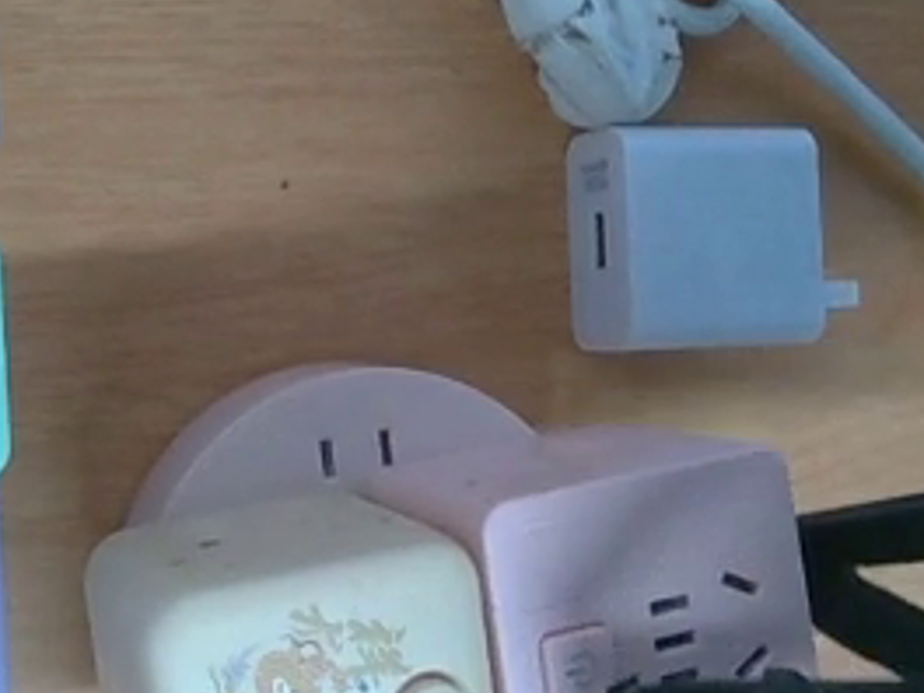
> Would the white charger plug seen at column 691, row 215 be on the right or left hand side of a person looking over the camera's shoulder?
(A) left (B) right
B
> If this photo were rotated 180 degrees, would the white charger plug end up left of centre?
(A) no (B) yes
B
